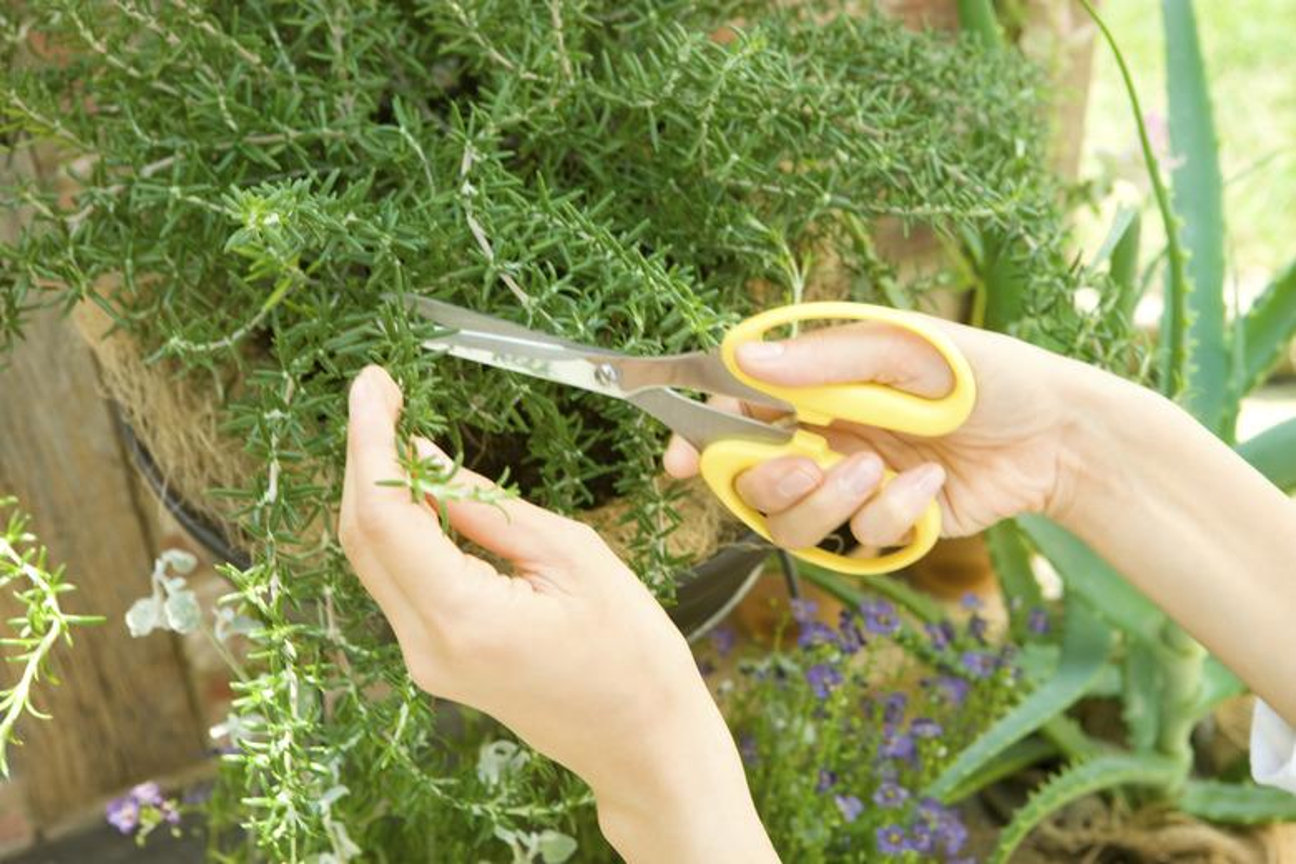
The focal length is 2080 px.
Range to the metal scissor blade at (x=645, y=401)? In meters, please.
0.624 m.
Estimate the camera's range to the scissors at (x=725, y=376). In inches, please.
24.5 in.
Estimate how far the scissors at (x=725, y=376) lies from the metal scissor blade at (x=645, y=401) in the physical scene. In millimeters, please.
25 mm.
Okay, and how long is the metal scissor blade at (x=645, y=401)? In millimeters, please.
111 mm.
